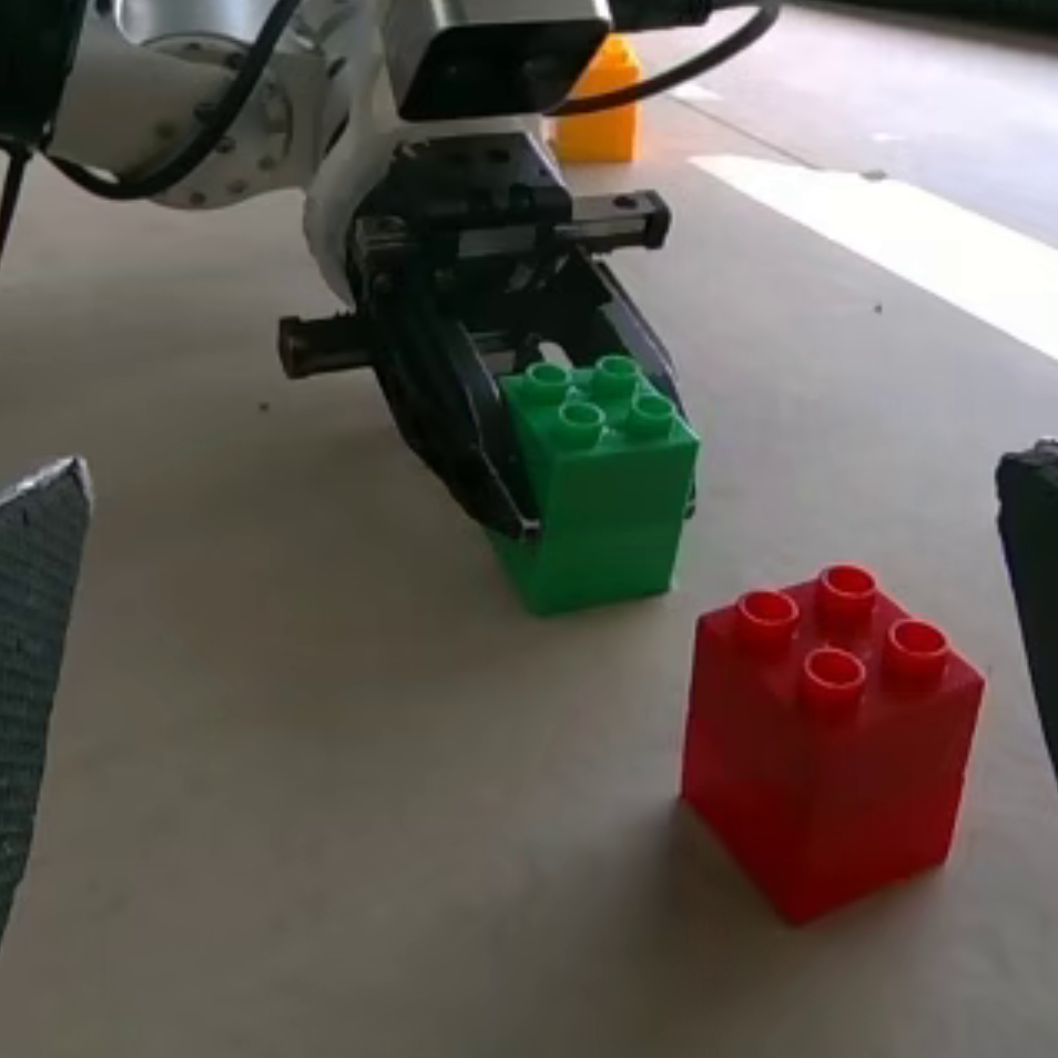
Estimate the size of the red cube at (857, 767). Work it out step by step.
True span ~ 5.3 cm
Edges: (724, 608), (937, 863)
Span in the image = sqrt((937 - 724)**2 + (863 - 608)**2) = 332 px
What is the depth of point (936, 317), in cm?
37.9
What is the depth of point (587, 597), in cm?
26.5
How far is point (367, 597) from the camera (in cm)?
27.2
